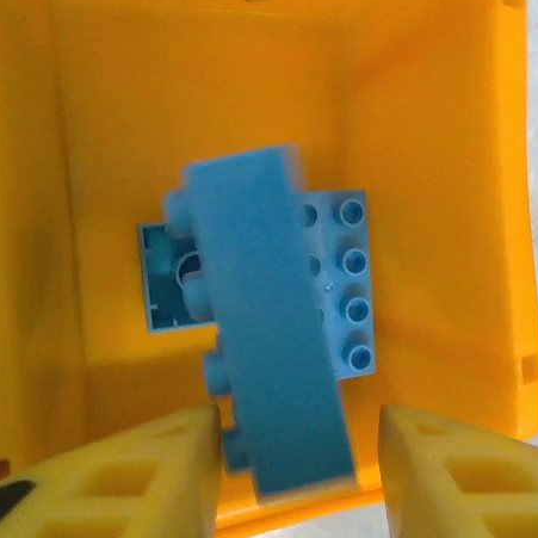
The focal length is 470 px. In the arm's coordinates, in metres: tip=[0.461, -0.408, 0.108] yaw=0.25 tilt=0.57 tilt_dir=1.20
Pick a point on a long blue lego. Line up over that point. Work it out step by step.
Long blue lego: at (237, 203)
Spot straight below the gripper: (300, 430)
Error right in the picture: about -0.015 m
Error up in the picture: about 0.044 m
Picture right, in the arm's axes = (cos(yaw), sin(yaw)) = (cos(0.25), sin(0.25)) = (0.969, 0.247)
Picture up, in the arm's axes = (-sin(yaw), cos(yaw)) = (-0.247, 0.969)
Move = error right * picture right + error up * picture up = -0.015 * (0.969, 0.247) + 0.044 * (-0.247, 0.969) = (-0.025, 0.039) m
Goal = tip + move = (0.461, -0.408) + (-0.025, 0.039) = (0.436, -0.369) m
Distance to move = sqrt((-0.025)^2 + 0.039^2) = 0.046 m
Lined up to begin with (within 0.02 m)? 0.046 >= 0.02, so no
